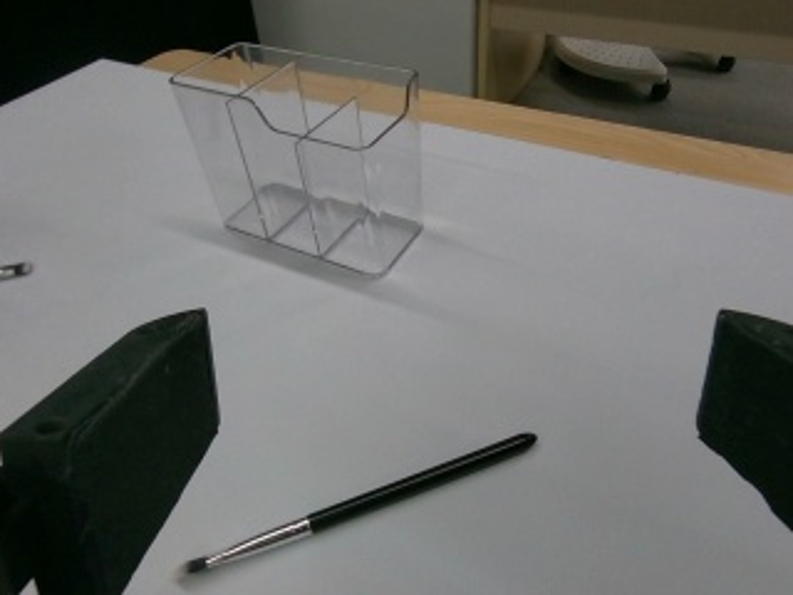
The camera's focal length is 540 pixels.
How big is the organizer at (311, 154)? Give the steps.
True span ≈ 13.5 cm
Edge pixels: (192, 140), (419, 178)
Span in pixels = √((419 - 192)² + (178 - 140)²) = 230 px
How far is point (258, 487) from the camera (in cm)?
22.9
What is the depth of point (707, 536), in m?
0.205
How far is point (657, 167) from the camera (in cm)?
41.4
